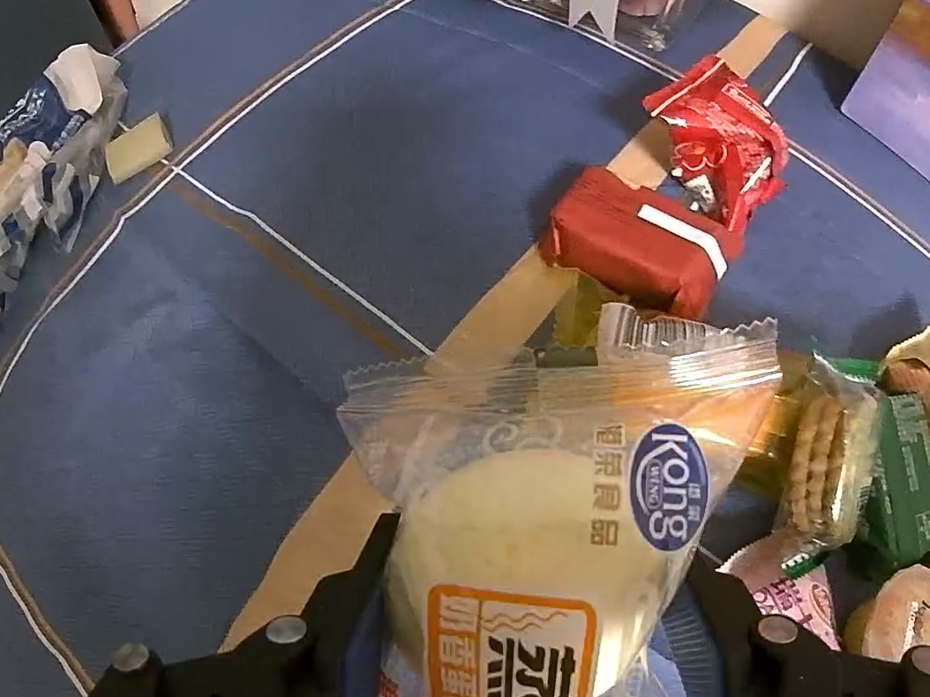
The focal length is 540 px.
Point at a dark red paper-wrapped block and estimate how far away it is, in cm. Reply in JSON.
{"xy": [652, 250], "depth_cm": 20.5}
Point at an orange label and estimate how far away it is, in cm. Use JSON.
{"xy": [510, 660], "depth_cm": 7.6}
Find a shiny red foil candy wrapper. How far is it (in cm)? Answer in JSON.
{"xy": [726, 138], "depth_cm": 21.0}
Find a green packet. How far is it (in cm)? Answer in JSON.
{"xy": [907, 516], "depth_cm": 17.4}
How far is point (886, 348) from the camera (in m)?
0.227
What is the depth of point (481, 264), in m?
0.225
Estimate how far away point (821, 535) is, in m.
0.156
